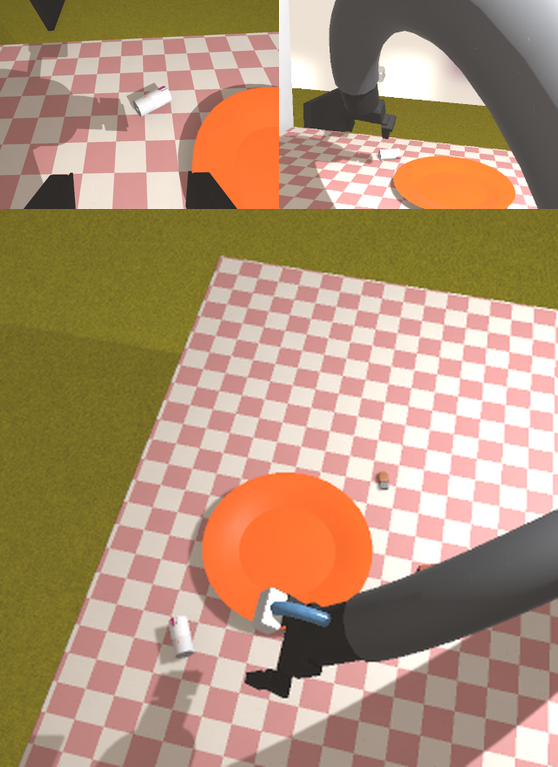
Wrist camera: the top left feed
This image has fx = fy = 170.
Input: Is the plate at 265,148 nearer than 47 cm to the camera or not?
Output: yes
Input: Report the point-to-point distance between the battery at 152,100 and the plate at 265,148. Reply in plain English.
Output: Around 15.4 cm, point to point.
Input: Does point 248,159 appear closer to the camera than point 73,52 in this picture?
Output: yes
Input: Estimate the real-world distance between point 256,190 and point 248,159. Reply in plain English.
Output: Close to 3.5 cm.
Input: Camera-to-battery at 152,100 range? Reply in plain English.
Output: About 22.4 cm from the camera.
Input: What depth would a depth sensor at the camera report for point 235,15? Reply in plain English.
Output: The camera is 171.9 cm from point 235,15.
